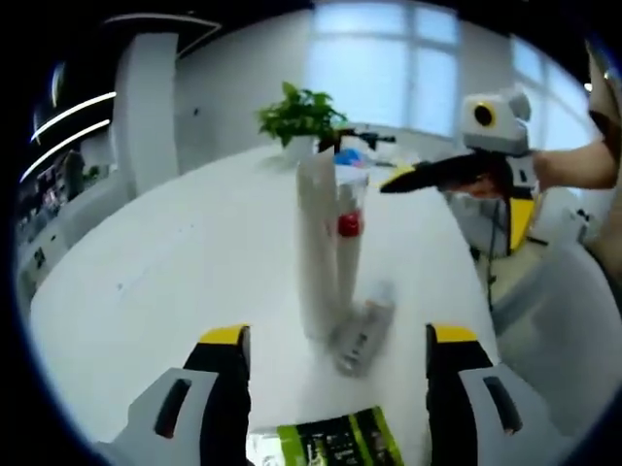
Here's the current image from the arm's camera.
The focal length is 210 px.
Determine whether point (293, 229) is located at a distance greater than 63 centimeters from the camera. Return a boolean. False
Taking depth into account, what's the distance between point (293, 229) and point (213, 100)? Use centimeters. Around 279.9 centimeters
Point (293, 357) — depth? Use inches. Around 7.3 inches
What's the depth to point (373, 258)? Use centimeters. Around 32.9 centimeters
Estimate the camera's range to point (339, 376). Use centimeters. Around 17.0 centimeters
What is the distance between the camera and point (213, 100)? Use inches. Around 76.0 inches
